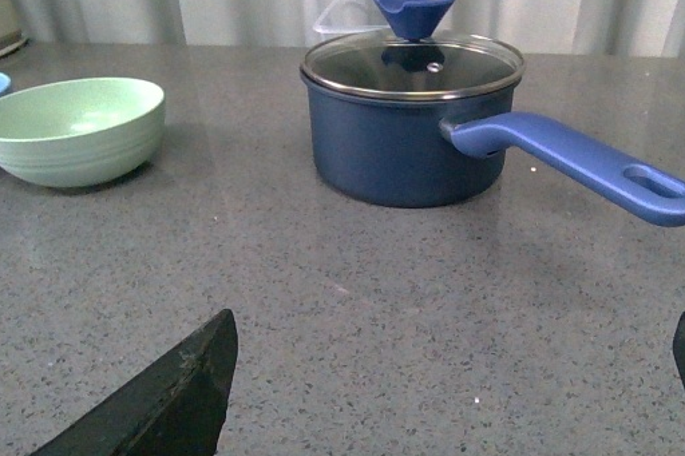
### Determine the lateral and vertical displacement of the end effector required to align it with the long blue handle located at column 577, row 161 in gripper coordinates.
75 millimeters to the right, then 39 millimeters down.

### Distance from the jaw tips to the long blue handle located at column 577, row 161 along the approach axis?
155 millimeters.

